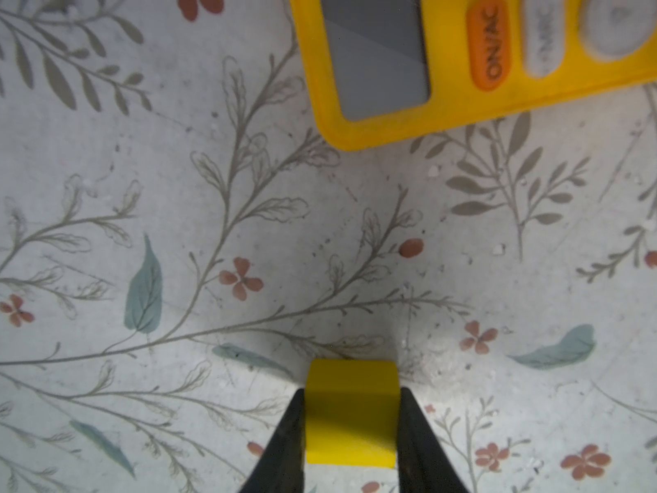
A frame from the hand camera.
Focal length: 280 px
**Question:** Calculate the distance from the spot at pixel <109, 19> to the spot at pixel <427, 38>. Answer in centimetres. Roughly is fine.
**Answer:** 9 cm

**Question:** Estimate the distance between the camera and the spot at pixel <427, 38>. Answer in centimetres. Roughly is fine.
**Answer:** 6 cm

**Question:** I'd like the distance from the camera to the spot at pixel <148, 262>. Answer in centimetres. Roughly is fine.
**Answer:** 10 cm

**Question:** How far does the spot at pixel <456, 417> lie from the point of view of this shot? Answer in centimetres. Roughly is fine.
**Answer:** 10 cm

